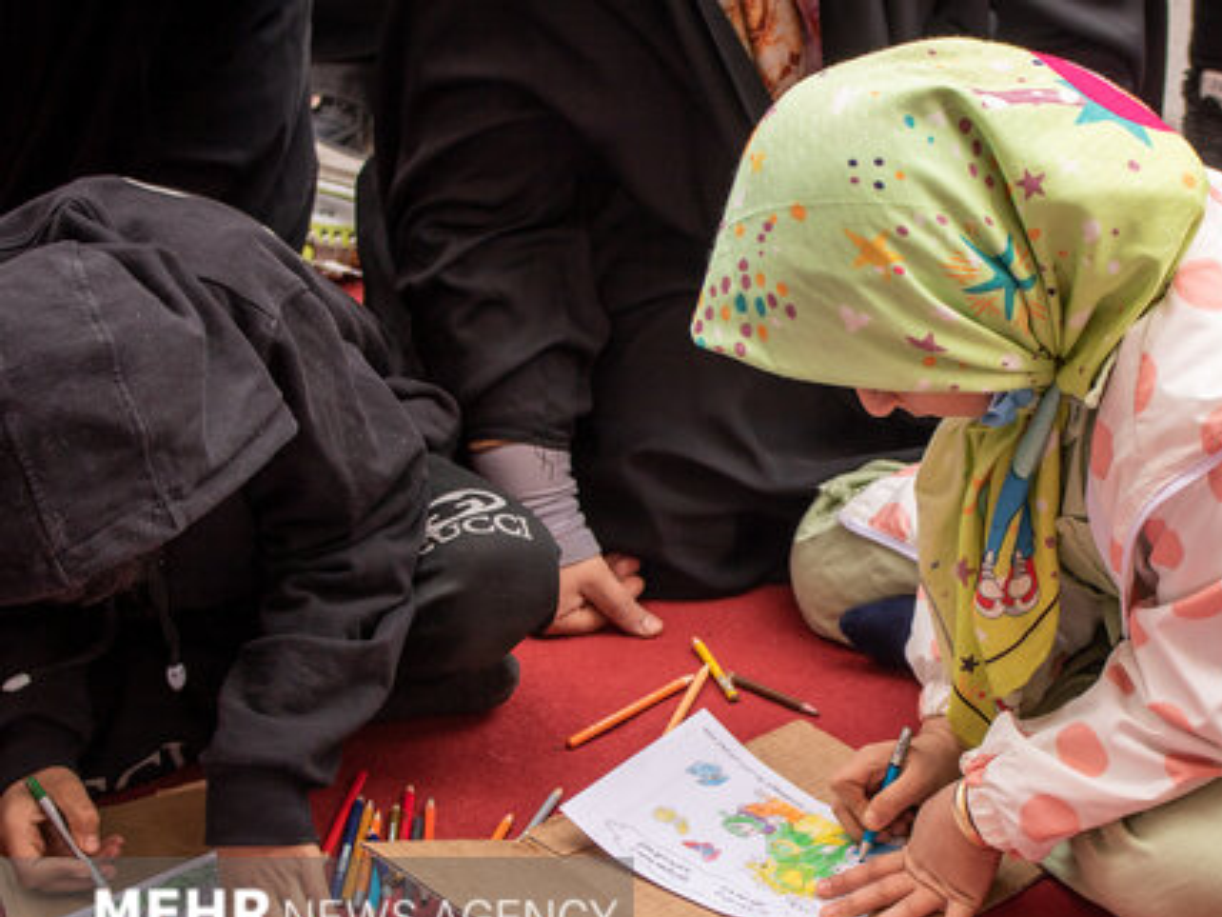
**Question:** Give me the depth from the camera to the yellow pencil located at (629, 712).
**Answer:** 2.08 meters.

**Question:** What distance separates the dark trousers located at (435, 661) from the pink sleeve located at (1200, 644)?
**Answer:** Looks like 0.61 meters.

